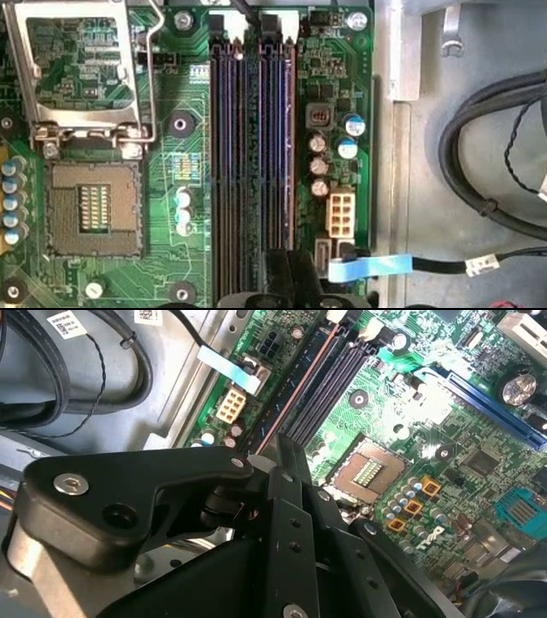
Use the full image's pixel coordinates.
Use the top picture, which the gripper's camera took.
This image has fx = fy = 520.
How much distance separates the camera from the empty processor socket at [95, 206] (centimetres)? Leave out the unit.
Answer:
22.1
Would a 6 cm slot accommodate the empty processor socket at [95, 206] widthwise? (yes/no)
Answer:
yes
